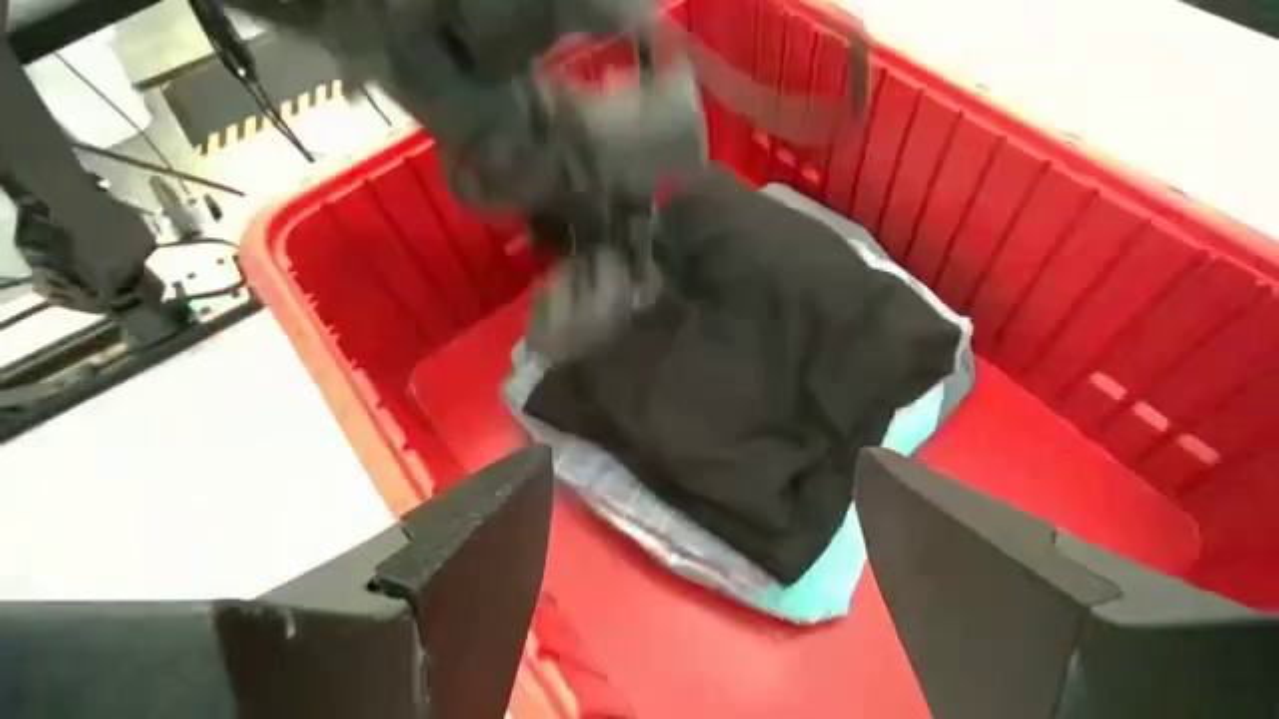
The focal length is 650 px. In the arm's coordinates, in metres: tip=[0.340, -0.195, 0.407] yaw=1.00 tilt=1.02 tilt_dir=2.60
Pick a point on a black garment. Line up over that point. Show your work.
Black garment: pixel (760, 380)
Where the gripper would land: below the picture
Error right in the picture ≈ 0.052 m
Error up in the picture ≈ 0.188 m
Picture right, in the arm's axes = (cos(yaw), sin(yaw)) = (cos(1.00), sin(1.00)) = (0.540, 0.841)
Picture up, in the arm's axes = (-sin(yaw), cos(yaw)) = (-0.841, 0.540)
Move = error right × picture right + error up × picture up = 0.052 × (0.540, 0.841) + 0.188 × (-0.841, 0.540) = (-0.130, 0.145) m
New position = tip + move = (0.340, -0.195) + (-0.130, 0.145) = (0.210, -0.050) m
Distance to move = √((-0.130)² + 0.145²) = 0.195 m
Lined up to begin with (within 0.02 m)? 0.195 ≥ 0.02, so no
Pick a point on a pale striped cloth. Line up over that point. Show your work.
Pale striped cloth: pixel (598, 480)
Where the gripper would land: below the picture
Error right in the picture ≈ -0.054 m
Error up in the picture ≈ 0.149 m
Picture right, in the arm's axes = (cos(yaw), sin(yaw)) = (cos(1.00), sin(1.00)) = (0.540, 0.841)
Picture up, in the arm's axes = (-sin(yaw), cos(yaw)) = (-0.841, 0.540)
Move = error right × picture right + error up × picture up = -0.054 × (0.540, 0.841) + 0.149 × (-0.841, 0.540) = (-0.154, 0.035) m
New position = tip + move = (0.340, -0.195) + (-0.154, 0.035) = (0.186, -0.160) m
Distance to move = √((-0.154)² + 0.035²) = 0.158 m
Lined up to begin with (within 0.02 m)? 0.158 ≥ 0.02, so no
